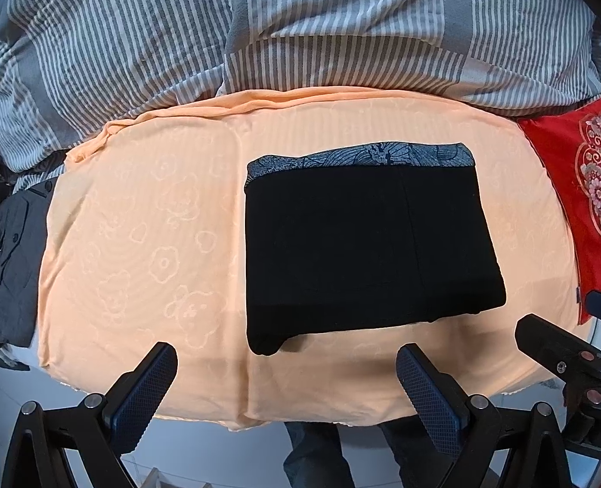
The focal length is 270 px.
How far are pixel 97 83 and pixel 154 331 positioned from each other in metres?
0.41

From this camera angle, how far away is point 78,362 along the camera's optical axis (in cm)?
26.5

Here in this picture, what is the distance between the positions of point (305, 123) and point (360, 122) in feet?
0.27

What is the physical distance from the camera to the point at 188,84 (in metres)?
0.34

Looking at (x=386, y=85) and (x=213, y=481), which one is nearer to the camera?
(x=386, y=85)

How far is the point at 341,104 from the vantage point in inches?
14.77

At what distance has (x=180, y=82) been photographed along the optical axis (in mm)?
341

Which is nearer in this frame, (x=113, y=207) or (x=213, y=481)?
(x=113, y=207)

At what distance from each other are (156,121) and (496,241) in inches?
20.74

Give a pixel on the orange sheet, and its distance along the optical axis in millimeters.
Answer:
(146, 233), 328 millimeters

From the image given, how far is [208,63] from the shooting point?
0.32m

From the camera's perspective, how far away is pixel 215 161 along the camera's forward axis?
36.8 centimetres

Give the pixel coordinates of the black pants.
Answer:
[370, 250]

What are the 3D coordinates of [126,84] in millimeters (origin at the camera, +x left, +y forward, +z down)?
(275, 308, -272)

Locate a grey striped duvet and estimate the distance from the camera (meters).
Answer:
[283, 39], 0.276 meters

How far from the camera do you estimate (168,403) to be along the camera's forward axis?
0.26 metres

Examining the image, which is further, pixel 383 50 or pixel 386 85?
pixel 386 85

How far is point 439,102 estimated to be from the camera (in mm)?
360

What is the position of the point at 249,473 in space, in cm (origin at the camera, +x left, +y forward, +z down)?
(16.6, 67.4, 81.9)

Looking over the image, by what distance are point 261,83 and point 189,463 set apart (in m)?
1.17
